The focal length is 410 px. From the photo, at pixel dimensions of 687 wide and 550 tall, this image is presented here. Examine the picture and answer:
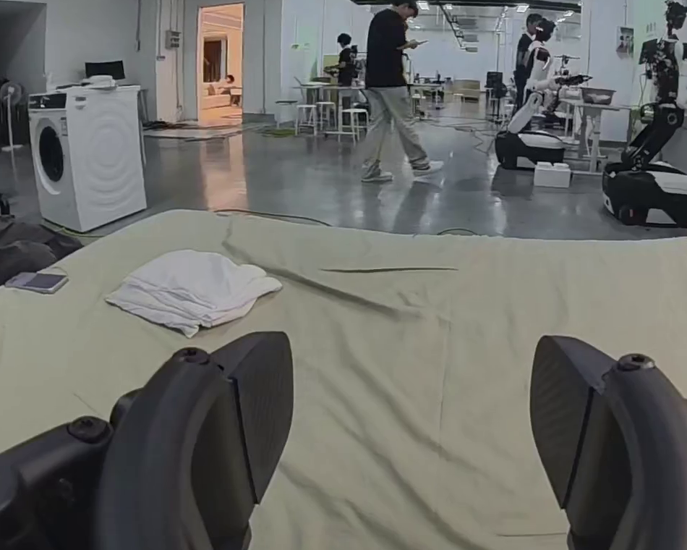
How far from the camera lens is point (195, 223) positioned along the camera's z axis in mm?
1084

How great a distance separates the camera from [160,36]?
5.831m

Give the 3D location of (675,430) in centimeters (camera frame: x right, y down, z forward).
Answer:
(5.0, 2.9, 5.0)

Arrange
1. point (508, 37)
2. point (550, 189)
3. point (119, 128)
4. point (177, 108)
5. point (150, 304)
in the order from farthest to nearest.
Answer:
point (177, 108) > point (508, 37) > point (550, 189) > point (119, 128) > point (150, 304)

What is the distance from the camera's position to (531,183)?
3.172 meters

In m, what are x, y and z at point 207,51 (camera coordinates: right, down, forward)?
(-2.596, -3.806, 6.380)

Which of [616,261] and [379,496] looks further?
[616,261]

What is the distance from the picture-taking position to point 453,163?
3.922 m

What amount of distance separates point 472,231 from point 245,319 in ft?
6.252

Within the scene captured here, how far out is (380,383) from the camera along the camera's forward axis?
0.525 m

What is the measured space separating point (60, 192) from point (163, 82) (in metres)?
5.167

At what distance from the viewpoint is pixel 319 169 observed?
3.837 m

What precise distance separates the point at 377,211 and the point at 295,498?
2.434 meters

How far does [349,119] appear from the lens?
577.5 centimetres

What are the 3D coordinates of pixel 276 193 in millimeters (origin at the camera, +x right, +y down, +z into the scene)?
(-532, -617, 3158)

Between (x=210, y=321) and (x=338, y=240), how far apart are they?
1.389 feet

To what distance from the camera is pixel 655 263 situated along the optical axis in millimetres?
743

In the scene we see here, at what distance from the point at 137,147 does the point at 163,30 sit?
5.126 metres

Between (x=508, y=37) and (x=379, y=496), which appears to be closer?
(x=379, y=496)

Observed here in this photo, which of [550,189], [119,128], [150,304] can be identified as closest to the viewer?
[150,304]

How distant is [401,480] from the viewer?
1.276ft

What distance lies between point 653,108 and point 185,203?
3390 mm

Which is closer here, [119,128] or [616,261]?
[616,261]
